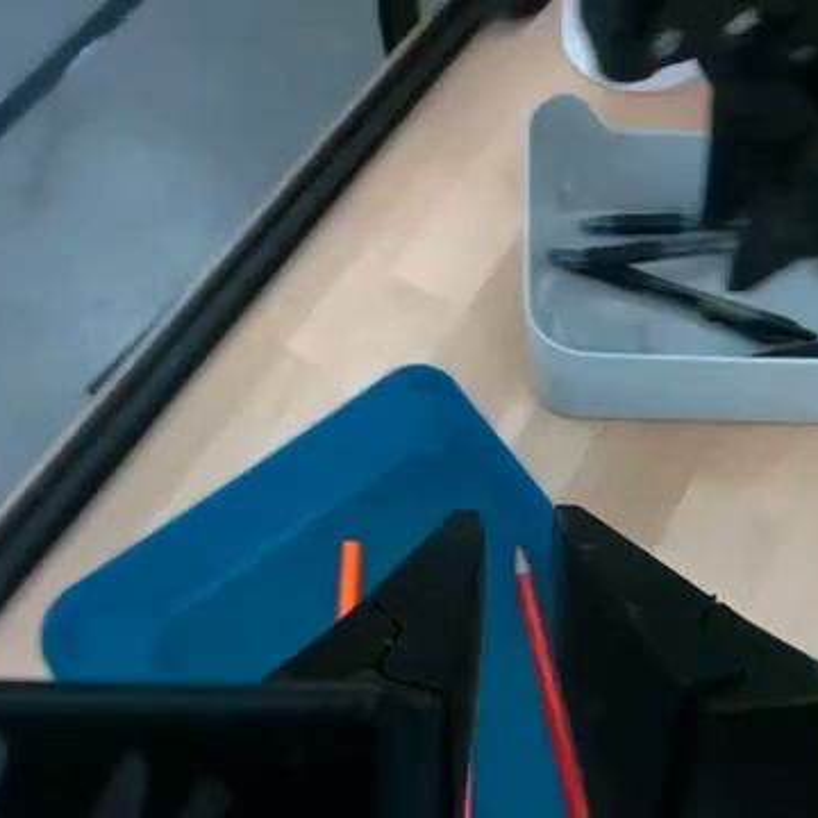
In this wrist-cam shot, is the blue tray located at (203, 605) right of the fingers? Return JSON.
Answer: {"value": false}
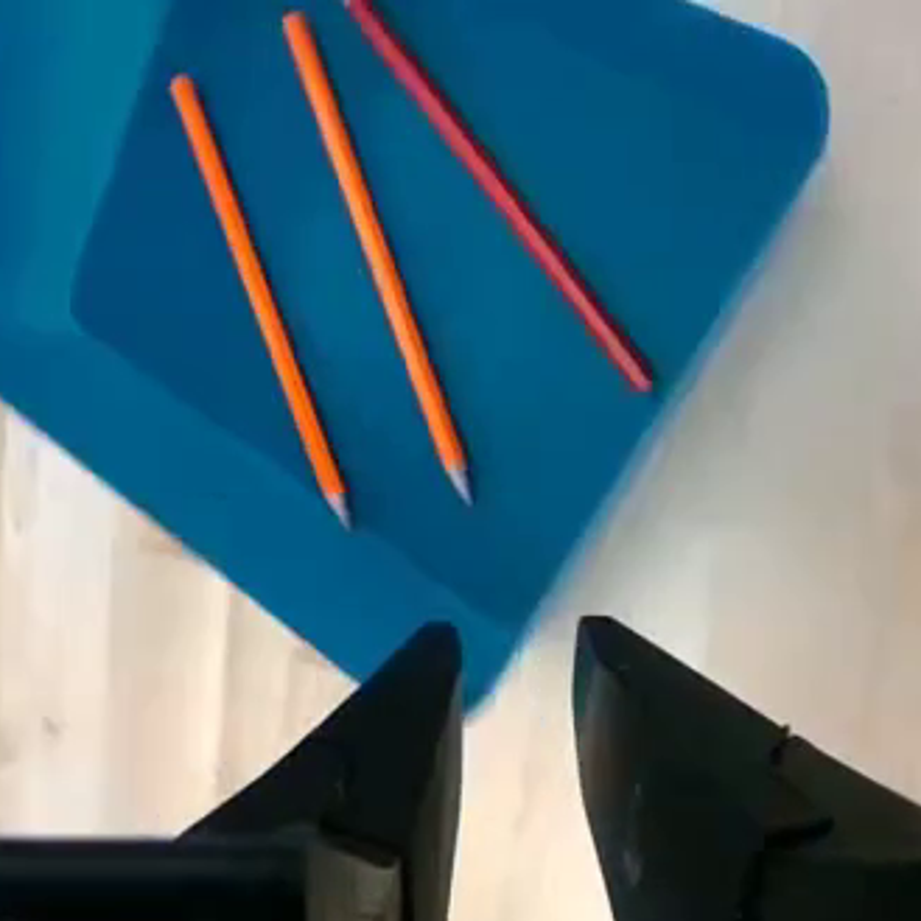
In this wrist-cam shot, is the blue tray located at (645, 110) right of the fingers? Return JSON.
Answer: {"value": true}
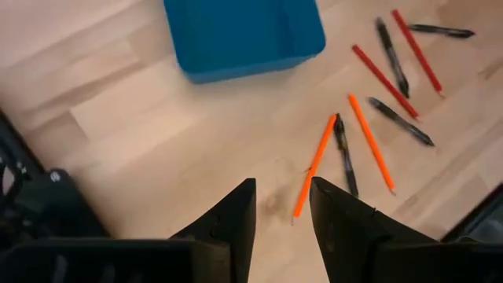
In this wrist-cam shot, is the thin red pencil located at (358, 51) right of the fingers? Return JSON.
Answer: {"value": true}
